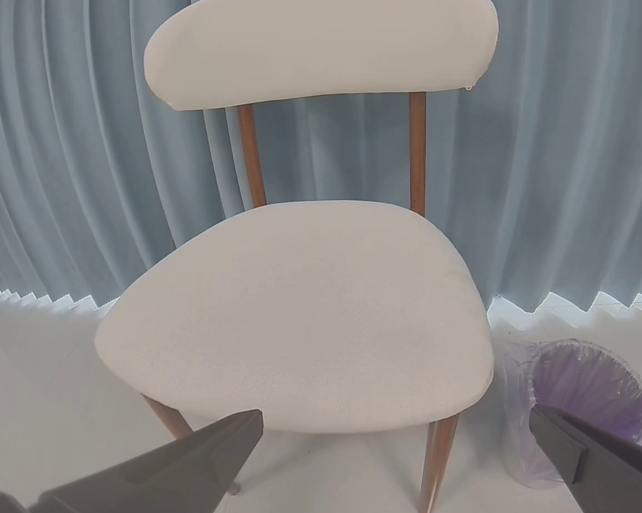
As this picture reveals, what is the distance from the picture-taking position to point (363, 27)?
0.315 meters

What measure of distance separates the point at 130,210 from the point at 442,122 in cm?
81.3

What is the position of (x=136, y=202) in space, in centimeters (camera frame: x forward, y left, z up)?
(74.2, 51.1, 14.8)

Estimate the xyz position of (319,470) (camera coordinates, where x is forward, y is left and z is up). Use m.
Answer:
(0.494, 0.024, -0.424)

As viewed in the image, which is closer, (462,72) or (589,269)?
(462,72)

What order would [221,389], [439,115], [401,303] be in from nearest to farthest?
[221,389] < [401,303] < [439,115]

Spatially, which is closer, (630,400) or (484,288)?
(630,400)

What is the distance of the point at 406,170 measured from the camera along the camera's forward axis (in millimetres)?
596

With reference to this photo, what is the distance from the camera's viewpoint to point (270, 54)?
1.183 ft

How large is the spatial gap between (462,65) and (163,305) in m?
0.440

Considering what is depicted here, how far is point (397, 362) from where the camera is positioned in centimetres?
19.5

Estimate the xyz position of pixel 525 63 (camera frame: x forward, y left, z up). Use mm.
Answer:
(379, -350, 368)

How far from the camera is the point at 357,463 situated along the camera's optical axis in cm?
49.2

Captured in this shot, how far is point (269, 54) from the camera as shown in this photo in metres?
0.360

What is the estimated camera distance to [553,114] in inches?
18.13

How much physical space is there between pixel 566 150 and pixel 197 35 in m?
0.722

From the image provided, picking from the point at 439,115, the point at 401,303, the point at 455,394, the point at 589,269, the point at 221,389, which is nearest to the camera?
the point at 455,394

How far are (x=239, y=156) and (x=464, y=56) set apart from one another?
0.469 meters

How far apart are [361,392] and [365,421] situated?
0.020m

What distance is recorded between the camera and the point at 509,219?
57.3 centimetres

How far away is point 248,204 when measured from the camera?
0.659 metres

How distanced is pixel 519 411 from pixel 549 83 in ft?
2.192

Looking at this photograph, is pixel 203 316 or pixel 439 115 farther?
pixel 439 115
